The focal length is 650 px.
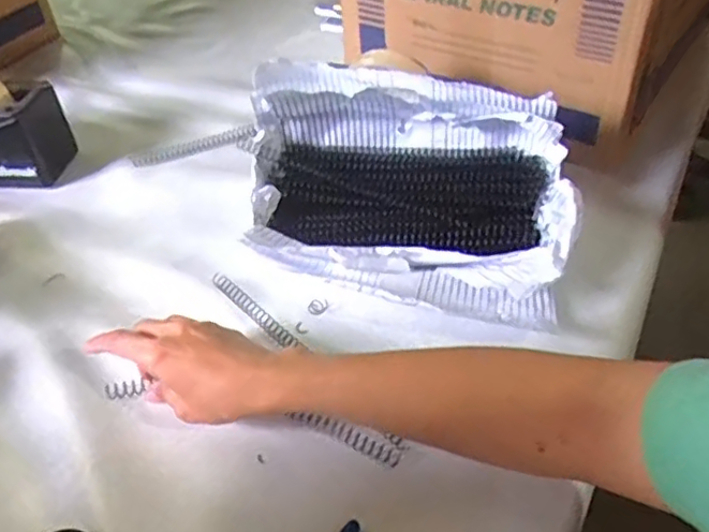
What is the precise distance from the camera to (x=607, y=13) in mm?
559

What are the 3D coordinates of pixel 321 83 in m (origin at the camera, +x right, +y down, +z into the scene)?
(-0.029, -0.165, 0.590)

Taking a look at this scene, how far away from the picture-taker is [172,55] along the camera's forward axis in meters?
1.02

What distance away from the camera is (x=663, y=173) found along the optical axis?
2.021 feet

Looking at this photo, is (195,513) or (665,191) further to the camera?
(665,191)

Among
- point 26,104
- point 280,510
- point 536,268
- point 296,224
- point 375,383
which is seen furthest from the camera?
point 26,104

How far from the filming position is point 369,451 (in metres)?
0.44

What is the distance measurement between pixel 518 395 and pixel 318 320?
22.6 centimetres

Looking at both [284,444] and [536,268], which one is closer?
[284,444]

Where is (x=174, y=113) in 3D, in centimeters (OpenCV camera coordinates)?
(-22.2, -18.9, 81.7)

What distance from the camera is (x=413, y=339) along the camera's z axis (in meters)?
0.52

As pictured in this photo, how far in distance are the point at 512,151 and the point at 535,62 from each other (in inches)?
3.77

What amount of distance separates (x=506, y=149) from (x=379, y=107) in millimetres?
123

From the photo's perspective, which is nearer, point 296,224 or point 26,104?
point 296,224

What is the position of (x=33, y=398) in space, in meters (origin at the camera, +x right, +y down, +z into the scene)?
(-0.235, 0.097, 0.491)

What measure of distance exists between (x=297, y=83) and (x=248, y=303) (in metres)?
0.20

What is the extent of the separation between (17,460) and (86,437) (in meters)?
0.04

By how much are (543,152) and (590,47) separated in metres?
0.11

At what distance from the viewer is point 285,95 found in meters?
0.57

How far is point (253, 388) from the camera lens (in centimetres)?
40.9

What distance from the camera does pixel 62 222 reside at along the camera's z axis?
65.5 cm

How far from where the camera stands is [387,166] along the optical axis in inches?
23.16

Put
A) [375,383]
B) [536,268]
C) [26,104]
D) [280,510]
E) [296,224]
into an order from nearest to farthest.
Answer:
[375,383] < [280,510] < [536,268] < [296,224] < [26,104]
